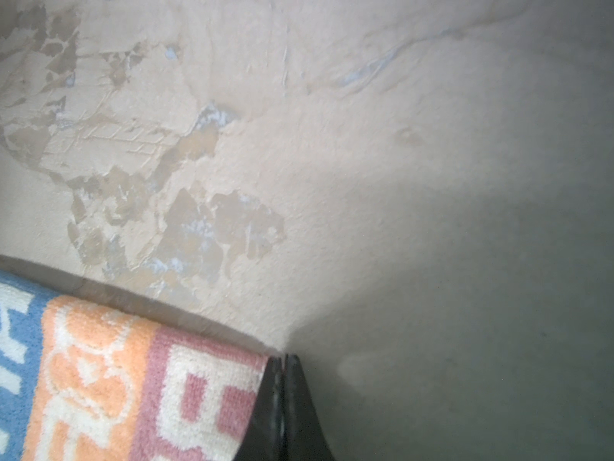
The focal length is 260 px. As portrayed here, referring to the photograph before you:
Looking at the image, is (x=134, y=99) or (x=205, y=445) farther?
(x=134, y=99)

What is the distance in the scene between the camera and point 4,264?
0.466ft

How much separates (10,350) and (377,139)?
203mm

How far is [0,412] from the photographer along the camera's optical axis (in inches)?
4.69

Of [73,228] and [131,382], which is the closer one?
[131,382]

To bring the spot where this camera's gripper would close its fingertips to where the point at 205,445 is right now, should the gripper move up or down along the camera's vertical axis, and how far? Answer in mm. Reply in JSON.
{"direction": "down", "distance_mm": 27}

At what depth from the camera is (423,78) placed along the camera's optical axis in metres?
0.101

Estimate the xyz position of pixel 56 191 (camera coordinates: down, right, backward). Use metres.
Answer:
(-0.022, -0.148, -0.138)

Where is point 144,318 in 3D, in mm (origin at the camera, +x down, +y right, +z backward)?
(38, -76, -114)

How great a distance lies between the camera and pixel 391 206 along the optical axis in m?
0.098

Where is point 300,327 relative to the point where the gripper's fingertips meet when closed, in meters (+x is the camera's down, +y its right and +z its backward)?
(-0.014, 0.007, -0.006)

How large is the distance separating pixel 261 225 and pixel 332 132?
0.046 m

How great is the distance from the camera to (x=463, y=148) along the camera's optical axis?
9.6cm

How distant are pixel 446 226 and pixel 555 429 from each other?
0.061 meters

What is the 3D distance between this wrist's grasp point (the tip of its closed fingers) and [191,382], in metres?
0.037

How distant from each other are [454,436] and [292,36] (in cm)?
15.4

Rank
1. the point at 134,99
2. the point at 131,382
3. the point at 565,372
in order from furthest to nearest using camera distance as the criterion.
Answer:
the point at 134,99, the point at 131,382, the point at 565,372

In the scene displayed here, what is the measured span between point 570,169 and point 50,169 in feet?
0.795

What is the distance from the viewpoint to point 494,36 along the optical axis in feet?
0.319

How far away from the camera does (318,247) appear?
0.102 m

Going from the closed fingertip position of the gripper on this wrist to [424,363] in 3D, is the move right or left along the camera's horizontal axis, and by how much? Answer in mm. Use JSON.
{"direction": "right", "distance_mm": 49}

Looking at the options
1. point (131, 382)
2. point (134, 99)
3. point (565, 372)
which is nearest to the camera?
point (565, 372)

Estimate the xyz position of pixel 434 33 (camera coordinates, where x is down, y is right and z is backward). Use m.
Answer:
(-0.069, 0.047, -0.102)

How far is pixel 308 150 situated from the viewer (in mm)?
108

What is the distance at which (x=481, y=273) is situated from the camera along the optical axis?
90 millimetres

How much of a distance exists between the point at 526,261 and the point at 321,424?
85 millimetres
